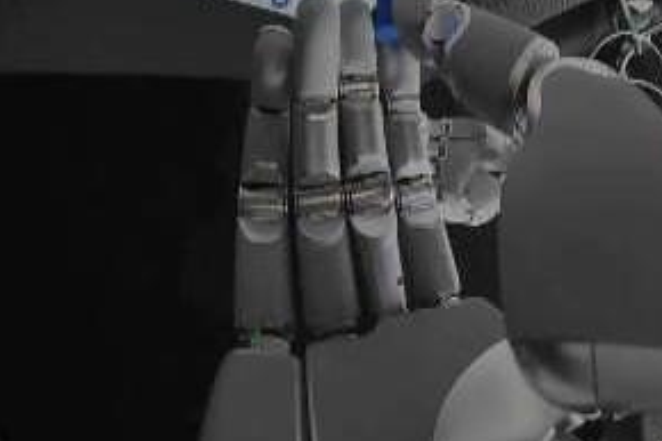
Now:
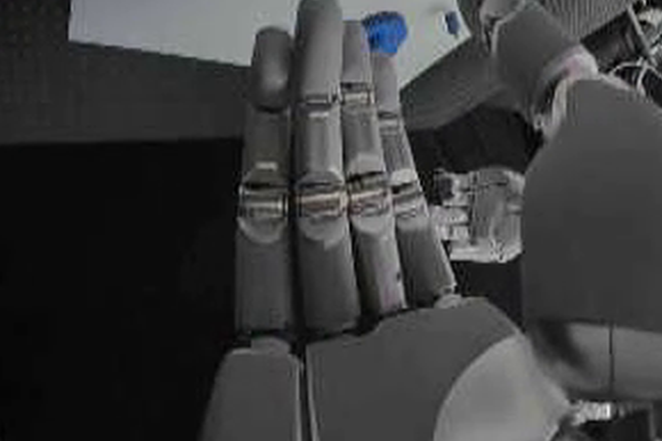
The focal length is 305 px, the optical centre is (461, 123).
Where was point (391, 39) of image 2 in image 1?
out of view
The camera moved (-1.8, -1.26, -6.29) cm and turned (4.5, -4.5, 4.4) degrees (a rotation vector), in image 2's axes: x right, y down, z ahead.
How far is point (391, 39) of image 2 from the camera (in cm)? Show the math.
In image 1: out of view, so can't triangulate
Estimated depth ≈ 28.9 cm
